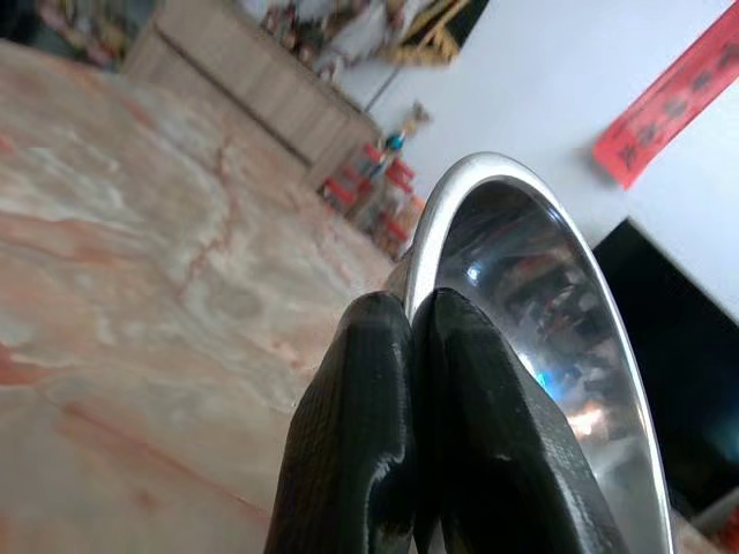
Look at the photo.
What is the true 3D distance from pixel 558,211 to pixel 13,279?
Between pixel 558,211 and pixel 13,279, the distance is 26.8 centimetres.
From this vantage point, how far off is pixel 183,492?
The camera sees pixel 183,492 at a depth of 22.1 centimetres.
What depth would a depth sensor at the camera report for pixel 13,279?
Pixel 13,279 appears at a camera distance of 24.2 centimetres.
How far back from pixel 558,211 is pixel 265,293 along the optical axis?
The front-to-back separation from pixel 558,211 back to pixel 265,293 is 26.7 centimetres.
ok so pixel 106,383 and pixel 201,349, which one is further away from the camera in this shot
Comparing pixel 201,349 and pixel 106,383, the more distant object is pixel 201,349.
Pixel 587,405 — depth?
The z-distance from the camera to pixel 587,405 is 20.4 centimetres.
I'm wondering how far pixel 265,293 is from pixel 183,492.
Pixel 265,293 lies at a distance from pixel 183,492 of about 23.9 centimetres.
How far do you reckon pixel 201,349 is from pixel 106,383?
The distance separating pixel 201,349 and pixel 106,383 is roughly 8.1 centimetres.
